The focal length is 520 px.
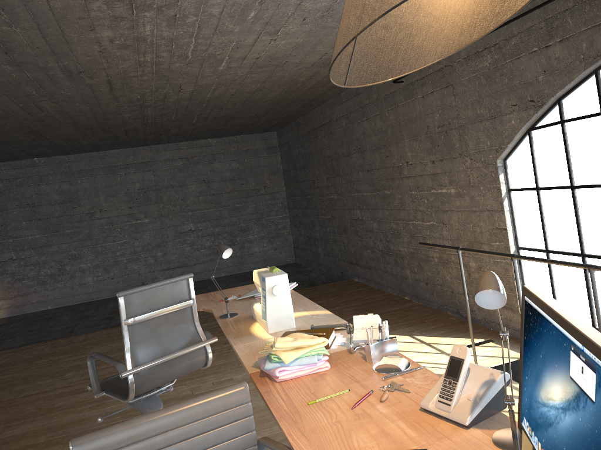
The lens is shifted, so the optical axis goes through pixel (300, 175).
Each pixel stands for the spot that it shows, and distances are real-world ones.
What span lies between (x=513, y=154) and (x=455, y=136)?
2462 cm

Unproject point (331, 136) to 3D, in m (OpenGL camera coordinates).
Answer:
(0.44, 0.54, -7.25)

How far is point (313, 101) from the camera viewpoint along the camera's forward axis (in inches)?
278

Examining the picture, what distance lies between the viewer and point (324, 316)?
262cm

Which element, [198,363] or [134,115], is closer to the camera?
[198,363]

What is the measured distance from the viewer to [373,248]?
638cm

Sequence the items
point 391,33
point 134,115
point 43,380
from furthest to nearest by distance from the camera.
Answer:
point 134,115 > point 43,380 > point 391,33

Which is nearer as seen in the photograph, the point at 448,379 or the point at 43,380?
the point at 448,379

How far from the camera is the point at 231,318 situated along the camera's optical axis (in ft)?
9.36

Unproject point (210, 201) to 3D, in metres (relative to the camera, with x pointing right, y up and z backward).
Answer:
(-1.68, -0.50, -9.73)

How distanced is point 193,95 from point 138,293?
3.21 metres

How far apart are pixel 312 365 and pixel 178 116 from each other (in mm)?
5310

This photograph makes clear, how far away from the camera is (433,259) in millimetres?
5027

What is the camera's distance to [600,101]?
9.99ft

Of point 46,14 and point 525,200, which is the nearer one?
point 46,14

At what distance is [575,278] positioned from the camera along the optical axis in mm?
18834

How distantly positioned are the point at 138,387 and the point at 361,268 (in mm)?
4601

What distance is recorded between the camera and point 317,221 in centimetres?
839

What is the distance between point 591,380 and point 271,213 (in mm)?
9355

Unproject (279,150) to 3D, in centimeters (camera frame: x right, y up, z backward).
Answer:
(-41, 48, -1012)

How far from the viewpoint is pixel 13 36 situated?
304 cm

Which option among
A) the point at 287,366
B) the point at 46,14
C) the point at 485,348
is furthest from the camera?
the point at 485,348

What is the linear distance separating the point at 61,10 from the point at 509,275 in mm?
3525
